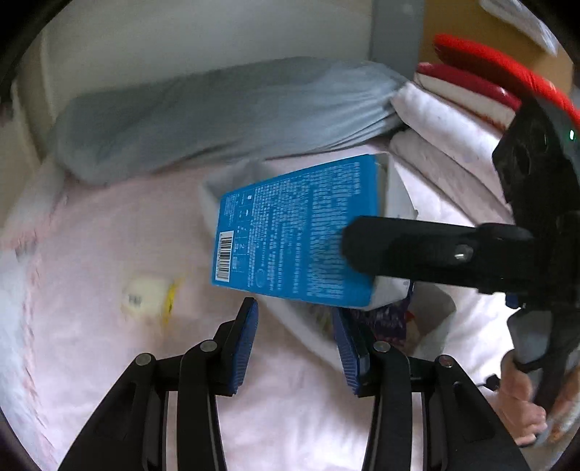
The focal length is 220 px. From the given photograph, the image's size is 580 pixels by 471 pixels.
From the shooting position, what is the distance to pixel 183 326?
0.846ft

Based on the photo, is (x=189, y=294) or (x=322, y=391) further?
(x=189, y=294)

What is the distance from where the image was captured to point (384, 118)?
1.776 ft

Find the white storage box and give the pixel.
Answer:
(397, 192)

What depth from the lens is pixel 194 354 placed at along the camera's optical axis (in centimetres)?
7.6

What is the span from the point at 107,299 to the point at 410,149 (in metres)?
0.766

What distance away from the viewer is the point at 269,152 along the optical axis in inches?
20.11

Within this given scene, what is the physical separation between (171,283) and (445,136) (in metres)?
0.630

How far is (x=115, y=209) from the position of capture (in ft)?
1.318

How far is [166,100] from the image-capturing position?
1.655 ft

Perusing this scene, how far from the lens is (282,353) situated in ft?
0.796

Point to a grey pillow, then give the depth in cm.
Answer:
(218, 116), 45.0 cm

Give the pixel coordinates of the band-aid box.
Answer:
[297, 232]

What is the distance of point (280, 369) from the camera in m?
0.230

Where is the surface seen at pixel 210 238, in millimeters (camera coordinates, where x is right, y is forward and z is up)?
(-137, 354, 12)

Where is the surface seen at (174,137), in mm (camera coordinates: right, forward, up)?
(-295, 449, 271)

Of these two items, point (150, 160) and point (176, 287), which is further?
point (150, 160)

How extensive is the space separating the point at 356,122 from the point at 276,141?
234mm

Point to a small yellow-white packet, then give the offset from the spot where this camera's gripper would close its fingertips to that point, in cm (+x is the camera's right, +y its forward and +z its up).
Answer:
(147,297), offset (-21.9, 14.7, -4.4)

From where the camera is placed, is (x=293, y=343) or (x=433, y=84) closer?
(x=293, y=343)

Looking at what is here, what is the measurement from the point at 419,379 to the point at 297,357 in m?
0.201
